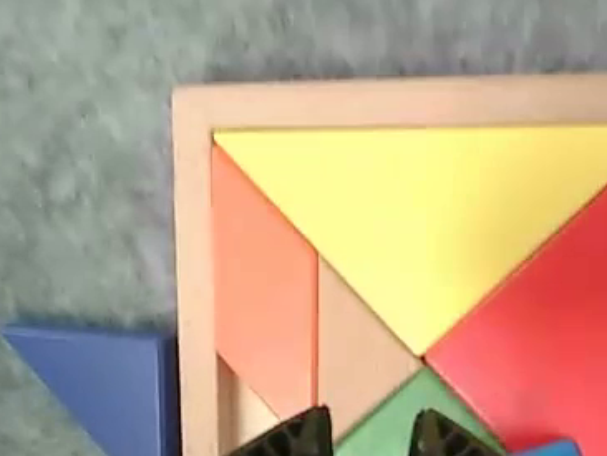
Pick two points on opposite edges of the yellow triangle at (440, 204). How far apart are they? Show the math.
Real size ≈ 4.7 cm
Endpoints: (439, 128), (442, 336)
Size in pixels = √((442 − 439)² + (336 − 128)²) = 208 px
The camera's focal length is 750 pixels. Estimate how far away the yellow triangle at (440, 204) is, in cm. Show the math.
Depth = focal length × real size / size in pixels = 750 × 4.7 / 208 = 16.9 cm
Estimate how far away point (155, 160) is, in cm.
19.4
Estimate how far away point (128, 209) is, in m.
0.198
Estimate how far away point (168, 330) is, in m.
0.199
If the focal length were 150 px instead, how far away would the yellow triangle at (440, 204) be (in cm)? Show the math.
Depth = focal length × real size / size in pixels = 150 × 4.7 / 208 = 3.4 cm
